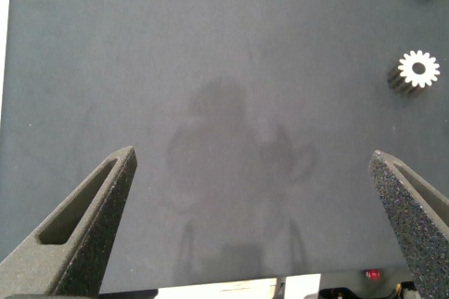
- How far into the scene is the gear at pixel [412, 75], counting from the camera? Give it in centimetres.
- Roughly 32 cm from the viewpoint.
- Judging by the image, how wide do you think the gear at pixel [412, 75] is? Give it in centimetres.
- Maybe 4 cm.
